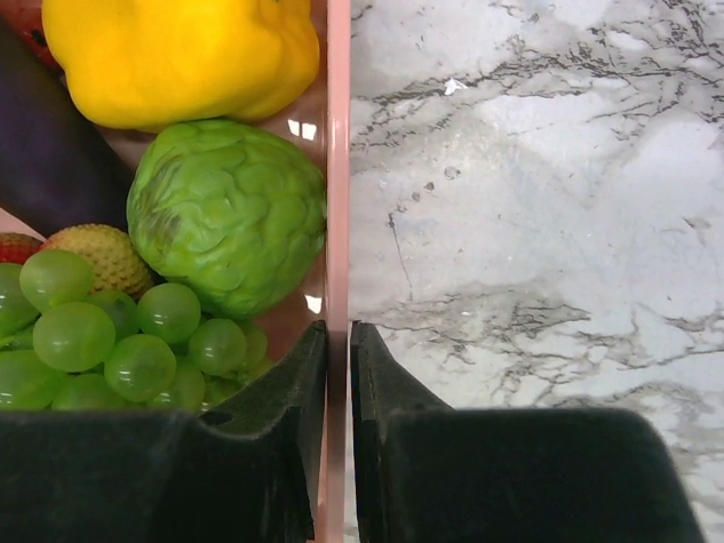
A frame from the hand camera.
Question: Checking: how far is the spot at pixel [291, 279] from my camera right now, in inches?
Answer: approximately 6.2 in

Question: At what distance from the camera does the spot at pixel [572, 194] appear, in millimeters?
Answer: approximately 211 mm

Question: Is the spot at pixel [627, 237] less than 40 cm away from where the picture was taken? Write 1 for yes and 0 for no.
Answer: 1

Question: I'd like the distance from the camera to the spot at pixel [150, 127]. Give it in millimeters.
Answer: approximately 157 mm

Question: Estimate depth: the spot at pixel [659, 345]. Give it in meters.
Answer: approximately 0.228 m

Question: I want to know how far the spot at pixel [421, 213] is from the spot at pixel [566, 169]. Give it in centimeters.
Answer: approximately 7.1 cm

